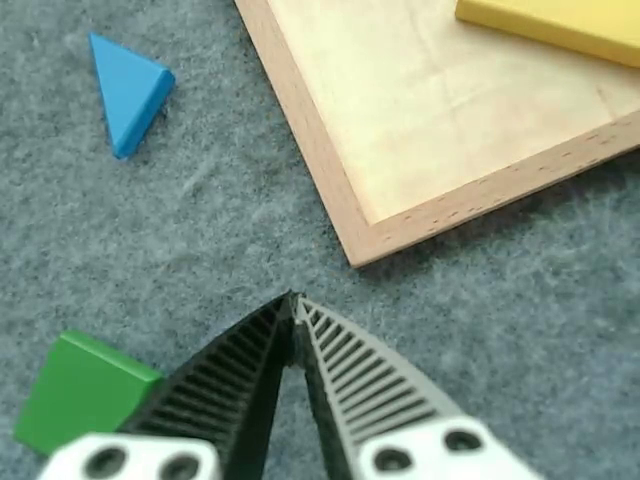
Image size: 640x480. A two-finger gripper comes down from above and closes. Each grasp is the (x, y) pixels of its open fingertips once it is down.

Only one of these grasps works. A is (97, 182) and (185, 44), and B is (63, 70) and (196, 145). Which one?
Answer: A

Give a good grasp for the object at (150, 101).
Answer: [[94, 187], [159, 27]]

